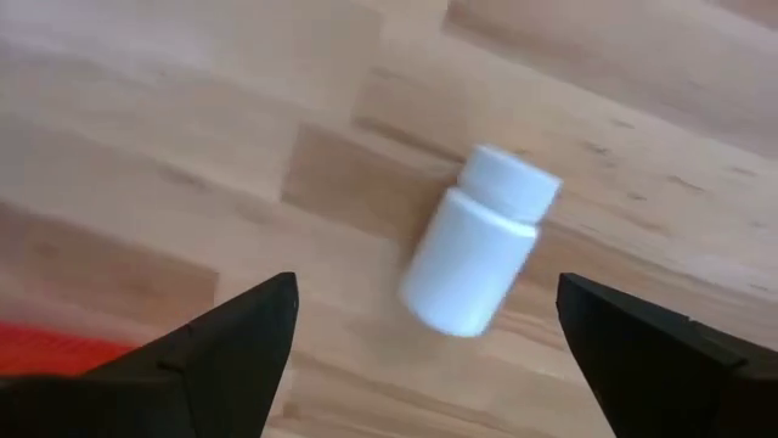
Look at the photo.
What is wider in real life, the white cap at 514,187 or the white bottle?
The white bottle.

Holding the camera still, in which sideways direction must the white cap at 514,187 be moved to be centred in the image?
Left.

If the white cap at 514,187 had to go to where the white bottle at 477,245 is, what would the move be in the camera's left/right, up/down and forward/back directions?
Left: 1.2 cm; down: 2.1 cm; forward: 0.5 cm.

